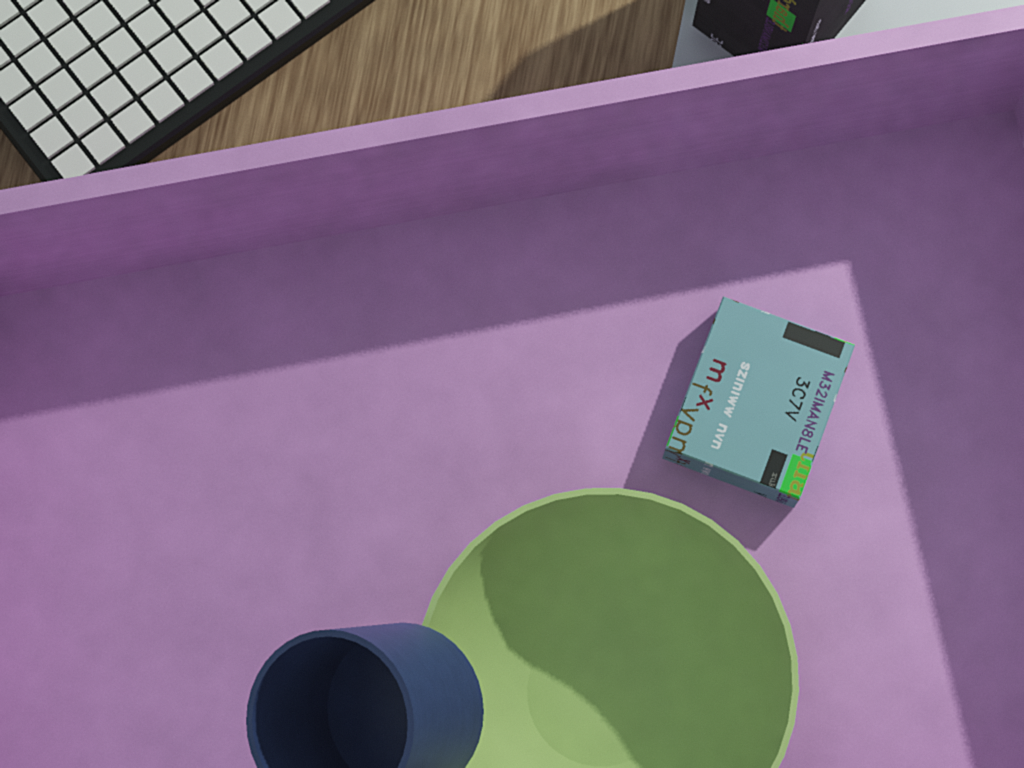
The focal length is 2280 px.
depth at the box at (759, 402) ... 114 centimeters
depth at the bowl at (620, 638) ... 113 centimeters
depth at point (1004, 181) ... 120 centimeters
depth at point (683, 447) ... 113 centimeters
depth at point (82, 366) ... 117 centimeters
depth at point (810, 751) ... 112 centimeters
